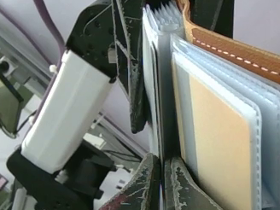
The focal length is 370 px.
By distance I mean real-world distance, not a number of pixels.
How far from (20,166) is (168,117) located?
0.366m

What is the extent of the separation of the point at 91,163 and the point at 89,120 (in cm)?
9.8

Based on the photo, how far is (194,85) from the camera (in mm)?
109

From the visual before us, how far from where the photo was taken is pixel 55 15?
743 millimetres

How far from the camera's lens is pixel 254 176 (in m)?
0.084

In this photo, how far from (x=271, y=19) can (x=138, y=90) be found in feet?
1.662

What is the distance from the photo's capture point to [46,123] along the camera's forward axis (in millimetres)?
421

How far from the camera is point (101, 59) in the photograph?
34.3cm

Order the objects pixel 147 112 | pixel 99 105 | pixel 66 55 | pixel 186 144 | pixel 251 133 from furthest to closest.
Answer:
1. pixel 99 105
2. pixel 66 55
3. pixel 147 112
4. pixel 186 144
5. pixel 251 133

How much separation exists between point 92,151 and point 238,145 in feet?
1.370

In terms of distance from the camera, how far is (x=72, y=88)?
1.250 feet

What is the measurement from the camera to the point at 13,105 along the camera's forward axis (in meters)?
0.688

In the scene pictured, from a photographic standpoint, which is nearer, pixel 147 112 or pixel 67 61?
pixel 147 112

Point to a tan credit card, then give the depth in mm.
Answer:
[223,148], 97 mm

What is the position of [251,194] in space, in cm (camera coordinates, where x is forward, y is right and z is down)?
(8.7, 2.7, 2.2)

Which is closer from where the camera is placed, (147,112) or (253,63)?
(253,63)

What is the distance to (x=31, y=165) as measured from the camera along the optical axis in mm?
458

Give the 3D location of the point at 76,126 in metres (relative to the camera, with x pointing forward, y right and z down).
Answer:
(0.414, -0.069, 0.024)
